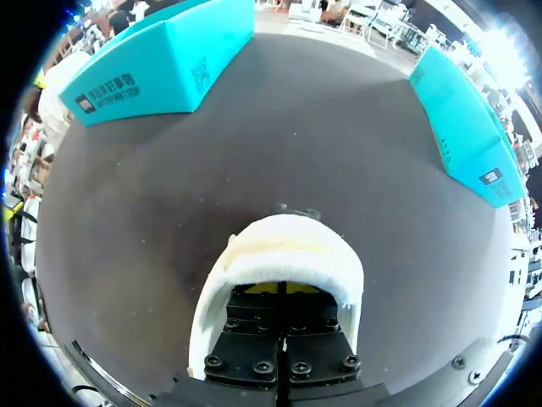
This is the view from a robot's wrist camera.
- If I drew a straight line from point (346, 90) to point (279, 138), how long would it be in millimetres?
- I'd say 160mm.
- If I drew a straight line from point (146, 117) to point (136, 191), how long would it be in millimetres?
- I'd say 130mm.
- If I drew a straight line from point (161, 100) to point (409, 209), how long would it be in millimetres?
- I'd say 354mm.
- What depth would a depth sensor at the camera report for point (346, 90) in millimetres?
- Estimated at 230mm.
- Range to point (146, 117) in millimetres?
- Around 189mm.
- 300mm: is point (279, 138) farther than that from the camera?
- no
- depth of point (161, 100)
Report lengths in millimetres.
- Estimated at 164mm.
